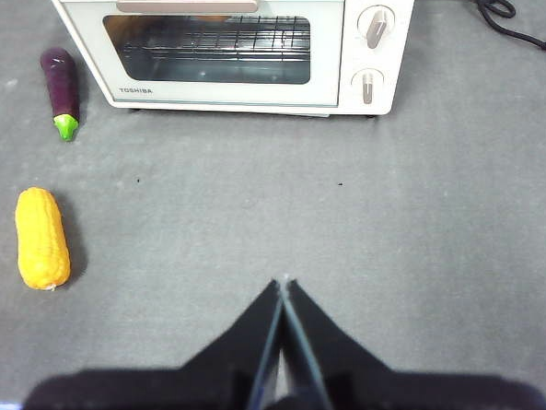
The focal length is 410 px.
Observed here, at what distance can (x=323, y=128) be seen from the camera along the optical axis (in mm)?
547

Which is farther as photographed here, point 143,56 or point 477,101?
point 477,101

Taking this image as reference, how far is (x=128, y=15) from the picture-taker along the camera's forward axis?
1.460 feet

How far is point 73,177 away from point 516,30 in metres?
0.670

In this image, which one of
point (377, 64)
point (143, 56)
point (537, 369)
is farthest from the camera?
point (143, 56)

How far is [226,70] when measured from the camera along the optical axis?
1.614ft

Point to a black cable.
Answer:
(506,30)

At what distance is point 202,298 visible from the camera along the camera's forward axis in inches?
17.00

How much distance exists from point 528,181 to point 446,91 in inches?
6.55

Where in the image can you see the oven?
[334, 45]

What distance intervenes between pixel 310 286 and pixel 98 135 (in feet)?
1.142

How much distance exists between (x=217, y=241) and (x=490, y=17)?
0.539 meters

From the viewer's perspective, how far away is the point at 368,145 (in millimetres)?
528

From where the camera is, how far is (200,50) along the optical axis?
1.567ft

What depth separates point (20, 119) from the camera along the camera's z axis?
0.586 metres

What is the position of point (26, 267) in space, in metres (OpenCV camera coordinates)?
(-0.243, 0.062, 0.419)

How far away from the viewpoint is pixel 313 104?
1.695 feet

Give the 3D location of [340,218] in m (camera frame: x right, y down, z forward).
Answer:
(0.077, 0.016, 0.473)

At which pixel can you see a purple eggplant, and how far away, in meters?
(61,82), 0.579 meters

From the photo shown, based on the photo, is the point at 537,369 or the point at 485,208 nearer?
the point at 537,369
